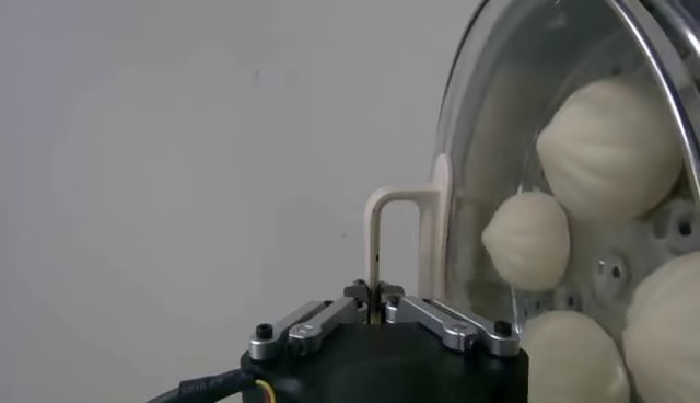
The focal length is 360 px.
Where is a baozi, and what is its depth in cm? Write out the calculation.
Location: (526, 232)
Edge pixels: (526, 193), (526, 289)
Span in the image = 289 − 193 = 96 px
Physical span ≈ 7.3 cm
Distance from the camera = focal length × physical span / span in the image = 360 × 7.3 / 96 = 27.4 cm
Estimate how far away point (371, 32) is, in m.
0.493
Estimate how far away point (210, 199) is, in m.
0.535
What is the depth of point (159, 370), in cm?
59.3
